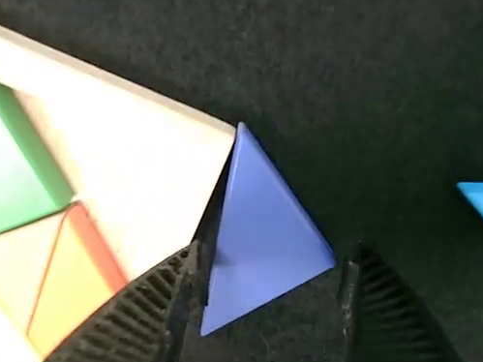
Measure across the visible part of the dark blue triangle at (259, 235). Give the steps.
Physical size ≈ 3.4 cm
Opposite edges: (219, 228), (330, 249)
Apparent size = √((330 - 219)² + (249 - 228)²) = 113 px
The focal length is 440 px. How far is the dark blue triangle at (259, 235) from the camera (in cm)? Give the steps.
Distance from the camera = focal length × physical size / apparent size = 440 × 3.4 / 113 = 13.2 cm
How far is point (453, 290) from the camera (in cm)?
14.0
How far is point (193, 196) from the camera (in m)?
0.127
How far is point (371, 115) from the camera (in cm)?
11.7
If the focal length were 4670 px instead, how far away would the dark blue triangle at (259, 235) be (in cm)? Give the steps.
Distance from the camera = focal length × physical size / apparent size = 4670 × 3.4 / 113 = 140.5 cm
